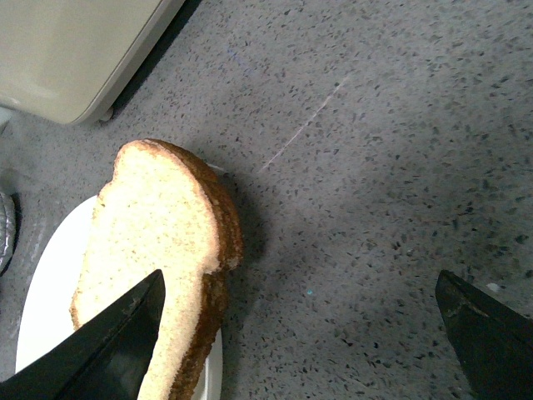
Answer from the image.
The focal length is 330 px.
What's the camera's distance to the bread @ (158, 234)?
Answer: 150 mm.
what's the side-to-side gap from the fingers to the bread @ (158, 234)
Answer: Left: 57 mm.
